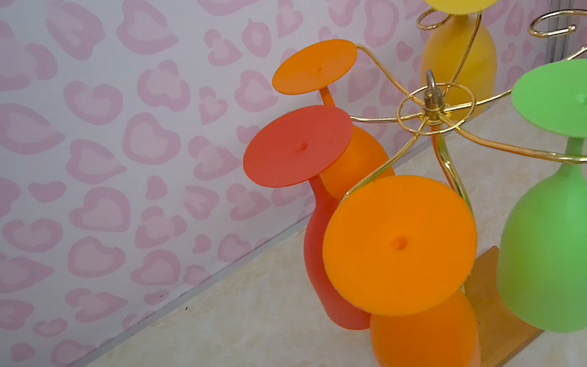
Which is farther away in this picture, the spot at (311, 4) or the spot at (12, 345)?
The spot at (12, 345)
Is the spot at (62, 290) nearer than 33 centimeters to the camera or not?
Nope
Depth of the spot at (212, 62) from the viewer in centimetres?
Around 55.7 centimeters
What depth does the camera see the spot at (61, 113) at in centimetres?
Around 53.1 centimeters
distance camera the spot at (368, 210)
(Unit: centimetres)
Around 19.1 centimeters
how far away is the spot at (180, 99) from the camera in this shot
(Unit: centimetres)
Around 56.5 centimeters
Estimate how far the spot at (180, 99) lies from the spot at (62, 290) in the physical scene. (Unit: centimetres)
Around 33.0 centimeters
